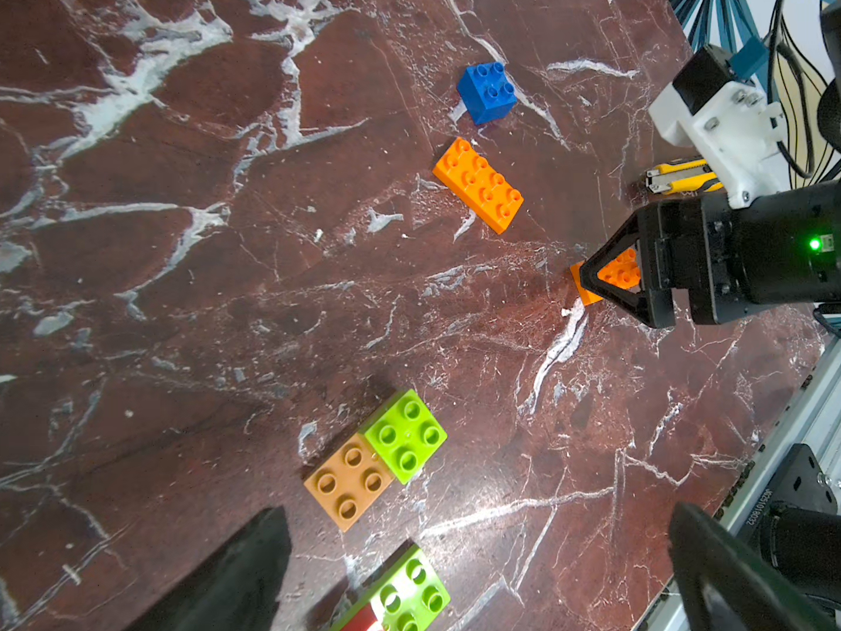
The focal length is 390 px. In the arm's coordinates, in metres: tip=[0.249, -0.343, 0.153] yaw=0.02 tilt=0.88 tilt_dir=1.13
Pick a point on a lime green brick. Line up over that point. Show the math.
Lime green brick: pixel (403, 430)
Going straight down, the gripper lands at: (359, 470)
Offset right in the image ≈ 0.015 m
Offset up in the image ≈ 0.019 m
Image right, in the arm's axes = (cos(yaw), sin(yaw)) = (cos(0.02), sin(0.02)) = (1.000, 0.020)
Image up, in the arm's axes = (-sin(yaw), cos(yaw)) = (-0.020, 1.000)
Move = offset right × image right + offset up × image up = 0.015 × (1.000, 0.020) + 0.019 × (-0.020, 1.000) = (0.015, 0.019) m
Goal = tip + move = (0.249, -0.343) + (0.015, 0.019) = (0.264, -0.324) m
Distance to move = √(0.015² + 0.019²) = 0.024 m
Lined up to begin with (within 0.02 m)? 0.024 ≥ 0.02, so no
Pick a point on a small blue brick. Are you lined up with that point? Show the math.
Small blue brick: pixel (488, 95)
Going straight down, the gripper lands at: (359, 470)
Offset right in the image ≈ 0.067 m
Offset up in the image ≈ 0.234 m
Image right, in the arm's axes = (cos(yaw), sin(yaw)) = (cos(0.02), sin(0.02)) = (1.000, 0.020)
Image up, in the arm's axes = (-sin(yaw), cos(yaw)) = (-0.020, 1.000)
Move = offset right × image right + offset up × image up = 0.067 × (1.000, 0.020) + 0.234 × (-0.020, 1.000) = (0.062, 0.235) m
Goal = tip + move = (0.249, -0.343) + (0.062, 0.235) = (0.311, -0.108) m
Distance to move = √(0.062² + 0.235²) = 0.243 m
Lined up (within 0.02 m)? 0.243 ≥ 0.02, so no
